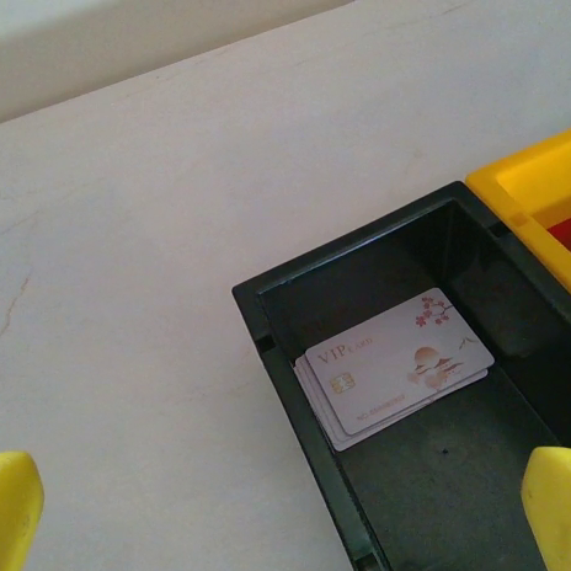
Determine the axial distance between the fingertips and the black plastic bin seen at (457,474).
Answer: 10.1 cm
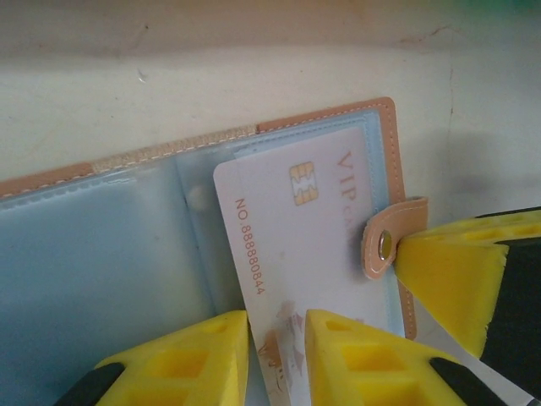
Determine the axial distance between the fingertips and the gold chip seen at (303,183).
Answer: 2.3 cm
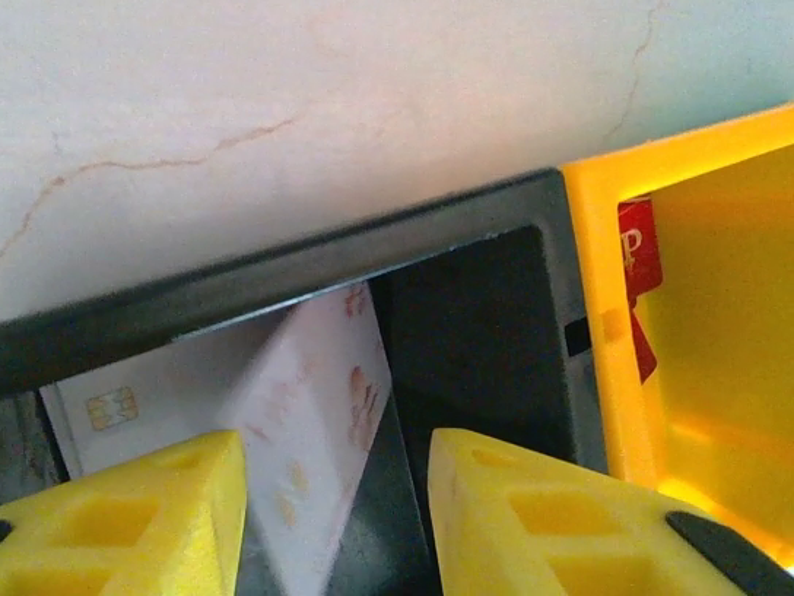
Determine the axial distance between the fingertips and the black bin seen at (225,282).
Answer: 0.7 cm
